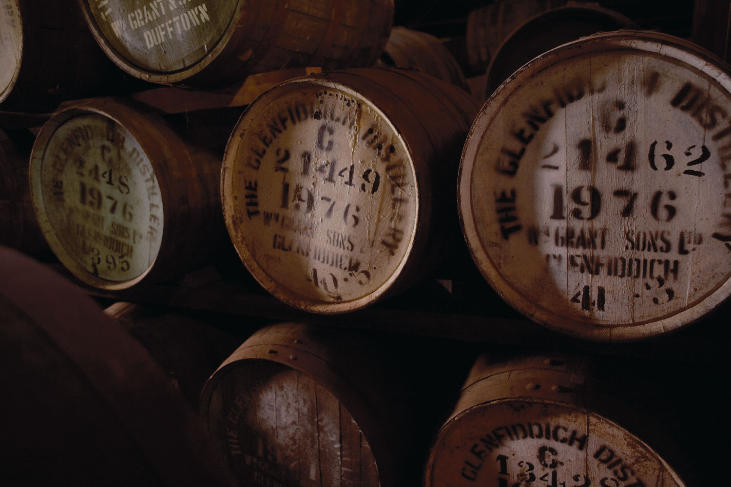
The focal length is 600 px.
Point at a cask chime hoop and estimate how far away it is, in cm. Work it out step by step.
Location: (339, 214)
Opposite edges: (299, 78), (343, 310)
Size in the image = √((343 − 299)² + (310 − 78)²) = 236 px
True size ≈ 57.0 cm
Distance from the camera = focal length × true size ÷ size in the image = 600 × 57.0 ÷ 236 = 144.9 cm
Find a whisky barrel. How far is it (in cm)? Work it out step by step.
Location: (344, 184)
Opposite edges: (254, 276), (443, 83)
Size in the image = √((443 − 254)² + (276 − 83)²) = 270 px
True size ≈ 64.8 cm
Distance from the camera = focal length × true size ÷ size in the image = 600 × 64.8 ÷ 270 = 144.0 cm
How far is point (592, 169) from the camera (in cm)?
117.6
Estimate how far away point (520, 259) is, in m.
1.267
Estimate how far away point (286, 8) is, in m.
1.527
